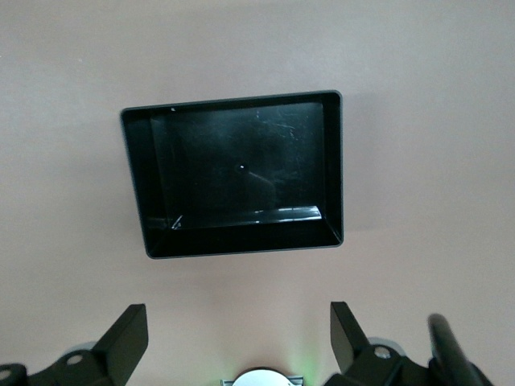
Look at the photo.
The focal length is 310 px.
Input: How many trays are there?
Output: Just one
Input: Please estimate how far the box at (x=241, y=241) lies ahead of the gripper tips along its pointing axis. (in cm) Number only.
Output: 35.7
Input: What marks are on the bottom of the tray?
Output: Scratches
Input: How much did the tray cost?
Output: Can't tell from the photo
